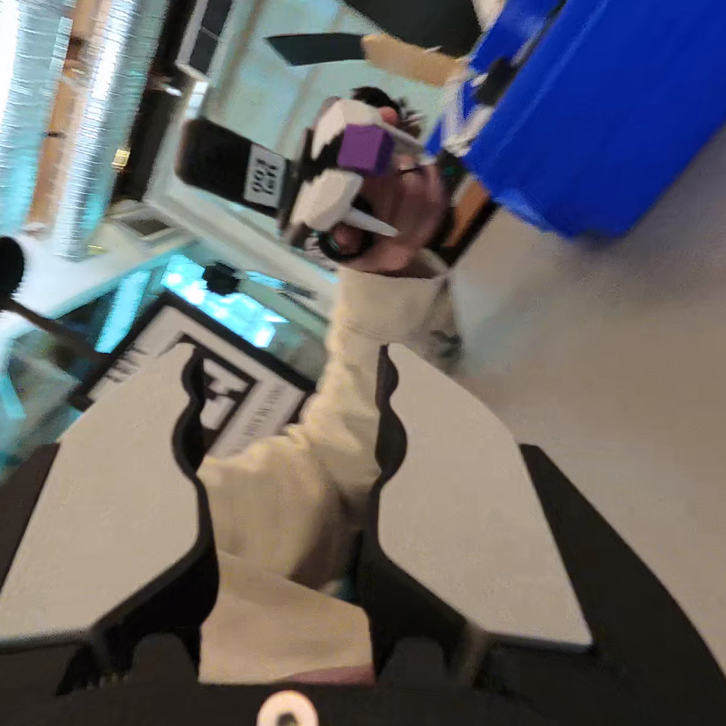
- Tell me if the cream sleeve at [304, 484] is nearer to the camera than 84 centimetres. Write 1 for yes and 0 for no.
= 1
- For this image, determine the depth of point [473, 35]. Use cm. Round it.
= 353
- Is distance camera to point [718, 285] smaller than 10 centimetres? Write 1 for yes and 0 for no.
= 0
